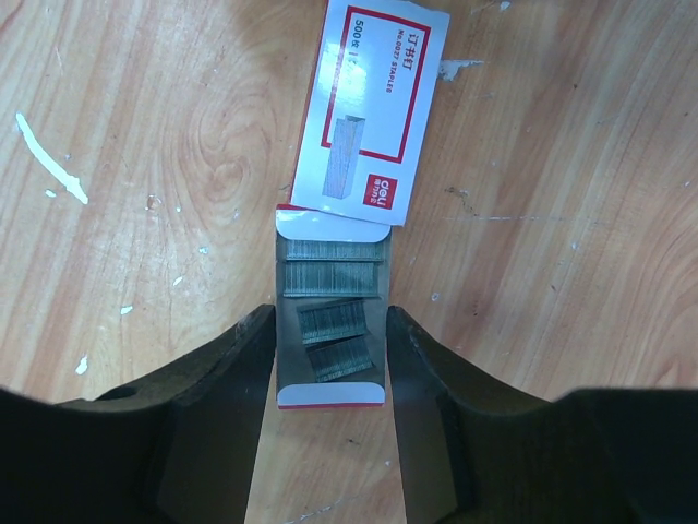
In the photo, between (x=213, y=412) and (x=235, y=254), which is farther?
(x=235, y=254)

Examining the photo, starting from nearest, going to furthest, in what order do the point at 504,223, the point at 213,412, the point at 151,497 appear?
the point at 151,497 < the point at 213,412 < the point at 504,223

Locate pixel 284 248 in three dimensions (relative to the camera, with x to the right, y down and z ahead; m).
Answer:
(-0.020, -0.004, 0.141)

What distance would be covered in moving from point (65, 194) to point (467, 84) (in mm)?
142

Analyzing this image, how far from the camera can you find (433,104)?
0.484 feet

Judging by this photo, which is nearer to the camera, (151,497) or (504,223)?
(151,497)

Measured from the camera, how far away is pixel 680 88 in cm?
15.5

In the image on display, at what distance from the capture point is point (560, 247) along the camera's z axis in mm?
160

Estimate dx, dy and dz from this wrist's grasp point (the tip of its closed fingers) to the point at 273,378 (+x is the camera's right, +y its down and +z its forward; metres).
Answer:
(-0.021, 0.025, 0.009)

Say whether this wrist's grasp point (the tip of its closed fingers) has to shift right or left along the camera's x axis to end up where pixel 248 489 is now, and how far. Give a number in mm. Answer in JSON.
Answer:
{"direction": "left", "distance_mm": 20}

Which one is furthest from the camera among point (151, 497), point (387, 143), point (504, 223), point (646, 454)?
point (504, 223)

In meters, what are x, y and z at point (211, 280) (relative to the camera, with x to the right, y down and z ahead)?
(-0.048, 0.007, 0.150)

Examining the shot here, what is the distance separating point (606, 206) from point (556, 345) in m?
0.06

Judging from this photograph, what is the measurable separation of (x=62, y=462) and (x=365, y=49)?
5.05 inches

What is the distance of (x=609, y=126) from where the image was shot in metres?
0.15

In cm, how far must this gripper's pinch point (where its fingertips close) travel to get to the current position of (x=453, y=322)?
4.9

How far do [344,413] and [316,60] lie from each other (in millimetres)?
126

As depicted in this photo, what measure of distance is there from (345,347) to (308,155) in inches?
2.61

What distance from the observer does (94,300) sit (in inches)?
5.81

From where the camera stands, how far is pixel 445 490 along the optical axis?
6.5cm

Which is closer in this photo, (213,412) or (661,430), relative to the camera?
(661,430)

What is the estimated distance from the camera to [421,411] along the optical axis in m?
0.08

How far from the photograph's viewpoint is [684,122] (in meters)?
0.16

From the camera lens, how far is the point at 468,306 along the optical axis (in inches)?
6.32

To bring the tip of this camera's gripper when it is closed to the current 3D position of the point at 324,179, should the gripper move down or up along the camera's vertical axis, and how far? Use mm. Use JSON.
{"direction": "up", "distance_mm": 45}

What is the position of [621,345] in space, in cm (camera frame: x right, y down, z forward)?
(11.1, 3.5, 16.9)

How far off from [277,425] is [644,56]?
19.1 cm
